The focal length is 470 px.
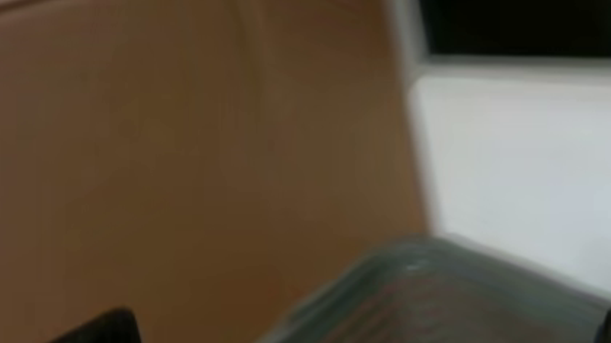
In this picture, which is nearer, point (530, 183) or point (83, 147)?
point (83, 147)

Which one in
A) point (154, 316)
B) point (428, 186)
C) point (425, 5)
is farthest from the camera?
point (428, 186)

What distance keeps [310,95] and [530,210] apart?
34.6cm

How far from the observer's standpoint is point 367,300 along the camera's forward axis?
49.6 cm

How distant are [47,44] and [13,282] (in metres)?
0.208

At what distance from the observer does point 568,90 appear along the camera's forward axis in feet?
1.717

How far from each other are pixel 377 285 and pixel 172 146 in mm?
259

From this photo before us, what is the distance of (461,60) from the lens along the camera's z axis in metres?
0.660

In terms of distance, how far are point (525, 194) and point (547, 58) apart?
0.608 ft

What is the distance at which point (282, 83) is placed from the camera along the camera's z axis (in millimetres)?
568

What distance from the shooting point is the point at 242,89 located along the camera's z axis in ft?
1.766

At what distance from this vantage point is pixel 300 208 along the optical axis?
0.613m

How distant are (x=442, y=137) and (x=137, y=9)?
0.447 metres

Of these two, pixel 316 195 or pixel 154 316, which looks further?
pixel 316 195

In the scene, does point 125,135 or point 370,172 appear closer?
point 125,135

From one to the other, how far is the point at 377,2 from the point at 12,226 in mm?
490

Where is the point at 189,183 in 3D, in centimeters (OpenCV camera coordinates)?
(-12.0, 1.3, 51.9)

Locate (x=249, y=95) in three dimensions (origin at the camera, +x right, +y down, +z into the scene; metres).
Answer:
(-0.061, -0.086, 0.545)

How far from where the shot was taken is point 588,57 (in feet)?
1.796

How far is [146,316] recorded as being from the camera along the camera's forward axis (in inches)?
20.22

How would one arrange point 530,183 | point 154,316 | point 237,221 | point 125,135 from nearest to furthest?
point 125,135 < point 154,316 < point 237,221 < point 530,183

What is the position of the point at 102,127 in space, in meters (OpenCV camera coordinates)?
(-0.186, -0.041, 0.462)

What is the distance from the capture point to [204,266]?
1.787 ft
